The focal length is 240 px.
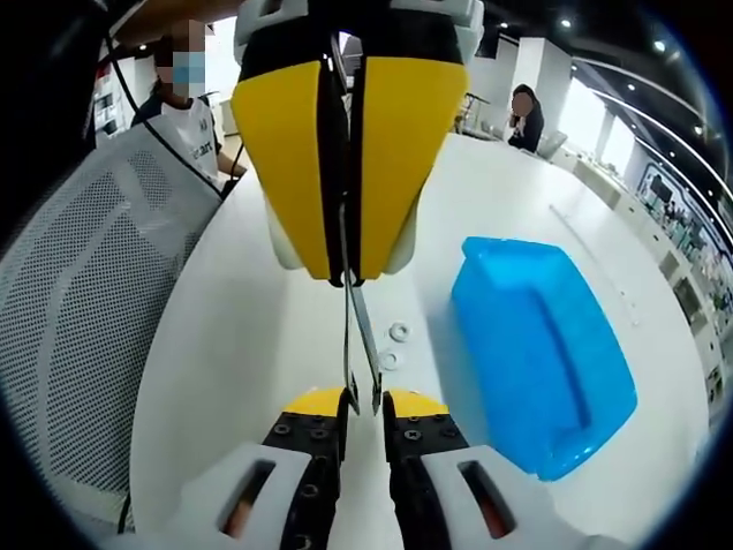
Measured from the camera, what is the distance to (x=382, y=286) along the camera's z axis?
0.20m

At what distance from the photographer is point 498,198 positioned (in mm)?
347

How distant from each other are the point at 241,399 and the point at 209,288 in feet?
0.34

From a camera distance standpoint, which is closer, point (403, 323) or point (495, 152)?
point (403, 323)

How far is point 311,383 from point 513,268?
7.26 inches

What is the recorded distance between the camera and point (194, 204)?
0.762 feet

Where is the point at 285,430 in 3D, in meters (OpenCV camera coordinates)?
(-0.027, 0.051, 0.065)

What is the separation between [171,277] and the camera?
19.7cm

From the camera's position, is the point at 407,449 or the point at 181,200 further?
the point at 181,200

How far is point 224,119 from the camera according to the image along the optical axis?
2774 millimetres

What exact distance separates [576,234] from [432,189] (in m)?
0.29

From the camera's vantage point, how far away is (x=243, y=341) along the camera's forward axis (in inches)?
5.94

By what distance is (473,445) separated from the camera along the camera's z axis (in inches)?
4.43

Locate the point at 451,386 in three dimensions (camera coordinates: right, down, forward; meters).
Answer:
(0.056, 0.073, 0.141)

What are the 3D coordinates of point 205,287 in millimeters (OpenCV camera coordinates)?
(-140, 10, 179)

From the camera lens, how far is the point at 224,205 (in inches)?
10.62

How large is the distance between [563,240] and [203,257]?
0.48m

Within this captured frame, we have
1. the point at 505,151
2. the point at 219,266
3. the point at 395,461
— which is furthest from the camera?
the point at 505,151

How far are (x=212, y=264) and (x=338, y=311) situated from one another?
5.22 inches

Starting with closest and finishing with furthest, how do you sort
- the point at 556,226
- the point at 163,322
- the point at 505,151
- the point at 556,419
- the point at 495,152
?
the point at 556,419
the point at 163,322
the point at 556,226
the point at 495,152
the point at 505,151

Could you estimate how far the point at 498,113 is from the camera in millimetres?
2712

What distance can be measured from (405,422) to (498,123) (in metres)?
3.87

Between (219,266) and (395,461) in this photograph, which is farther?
(219,266)
